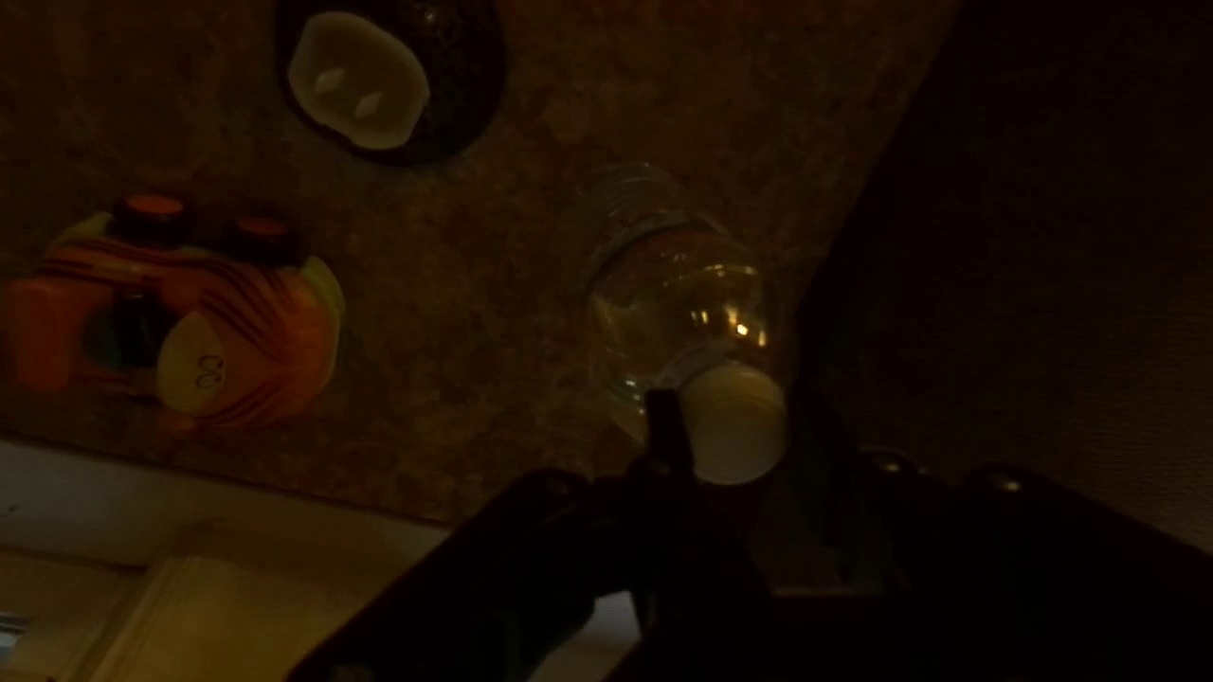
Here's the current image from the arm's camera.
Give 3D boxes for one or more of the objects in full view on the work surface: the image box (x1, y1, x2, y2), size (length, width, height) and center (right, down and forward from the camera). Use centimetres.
1. orange toy car: [6, 196, 344, 427], [11.4, 7.9, 6.8], [-17.8, -1.5, 30.7] cm

